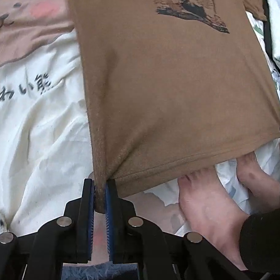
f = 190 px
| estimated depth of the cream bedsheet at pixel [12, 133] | 18 cm |
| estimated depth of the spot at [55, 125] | 20 cm |
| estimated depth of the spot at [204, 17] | 32 cm |
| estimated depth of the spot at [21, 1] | 16 cm |
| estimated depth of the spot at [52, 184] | 20 cm |
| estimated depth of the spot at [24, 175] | 19 cm |
